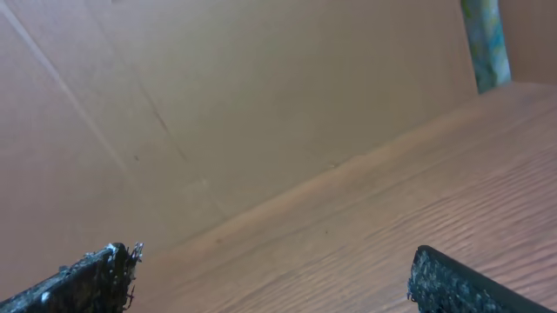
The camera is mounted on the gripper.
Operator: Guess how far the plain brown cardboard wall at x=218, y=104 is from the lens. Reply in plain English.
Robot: The distance between the lens and the plain brown cardboard wall at x=218, y=104 is 0.61 metres.
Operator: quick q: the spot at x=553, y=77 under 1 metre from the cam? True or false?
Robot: true
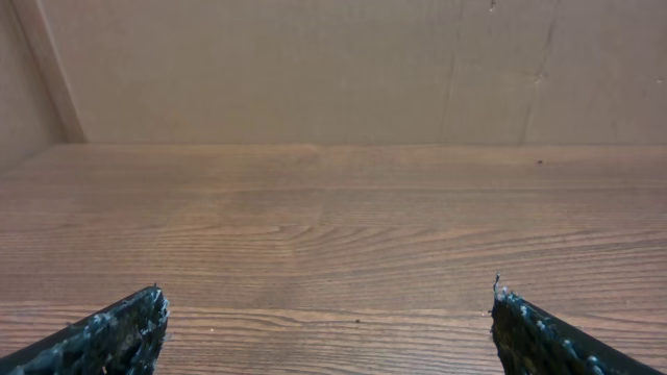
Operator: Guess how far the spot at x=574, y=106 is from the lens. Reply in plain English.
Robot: The distance between the lens and the spot at x=574, y=106 is 0.58 metres.
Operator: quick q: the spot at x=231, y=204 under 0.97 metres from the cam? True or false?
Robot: true
